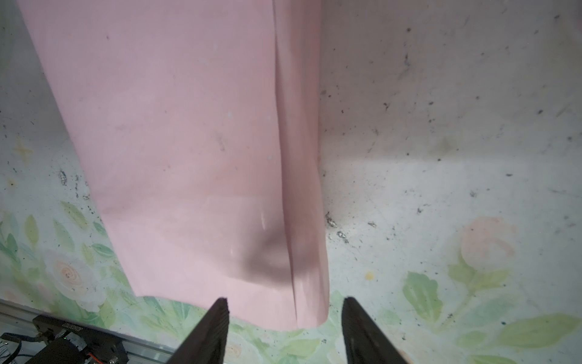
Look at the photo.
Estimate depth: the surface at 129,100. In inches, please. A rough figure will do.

~4 inches

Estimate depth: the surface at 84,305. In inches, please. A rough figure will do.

~13 inches

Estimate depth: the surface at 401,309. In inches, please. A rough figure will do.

~7 inches

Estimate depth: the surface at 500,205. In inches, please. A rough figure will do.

~6 inches

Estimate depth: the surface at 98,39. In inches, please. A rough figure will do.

~4 inches

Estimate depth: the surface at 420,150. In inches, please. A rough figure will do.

~6 inches

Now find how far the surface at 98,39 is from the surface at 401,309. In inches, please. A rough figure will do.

~11 inches

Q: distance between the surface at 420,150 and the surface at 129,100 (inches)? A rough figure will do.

~7 inches

